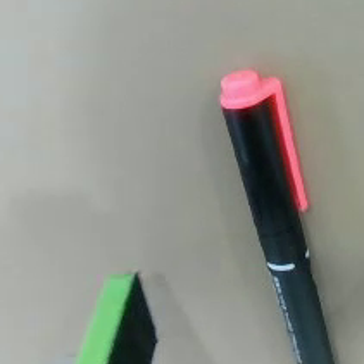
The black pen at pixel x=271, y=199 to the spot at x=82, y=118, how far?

4.9 centimetres

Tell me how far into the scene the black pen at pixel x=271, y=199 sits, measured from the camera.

14.2 centimetres

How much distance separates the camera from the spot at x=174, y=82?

14.2 centimetres

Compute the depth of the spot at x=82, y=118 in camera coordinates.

15.1 centimetres

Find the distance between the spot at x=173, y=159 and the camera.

15.2 centimetres

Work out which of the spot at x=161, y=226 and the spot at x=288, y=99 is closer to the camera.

The spot at x=288, y=99

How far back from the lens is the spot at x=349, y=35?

13.0 centimetres

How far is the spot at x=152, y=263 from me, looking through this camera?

16.9 centimetres

